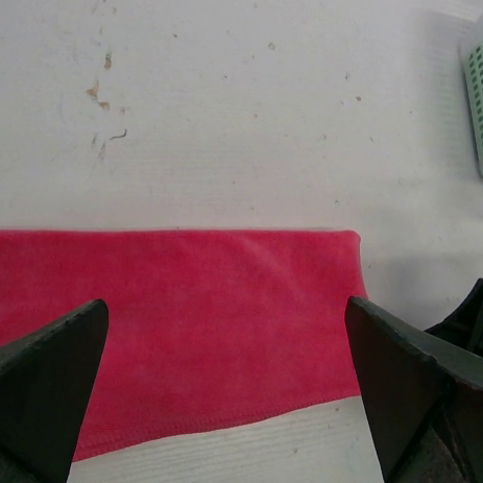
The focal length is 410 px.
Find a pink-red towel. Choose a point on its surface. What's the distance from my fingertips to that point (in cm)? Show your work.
Where the fingertips would meet: at (227, 303), depth: about 14.8 cm
Pink-red towel: at (227, 336), depth: about 31.9 cm
Forward = object depth - fingertip depth = 31.9 - 14.8 = 17.1 cm
Right of the fingertips: about -0.9 cm
Down from the fingertips: about 5.4 cm
Distance = sqrt(forward^2 + right^2 + down^2) = sqrt(17.1^2 + (-0.9)^2 + 5.4^2) = 18.0 cm
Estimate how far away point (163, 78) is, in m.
0.354
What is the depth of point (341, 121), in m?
0.419
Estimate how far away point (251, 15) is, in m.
0.405
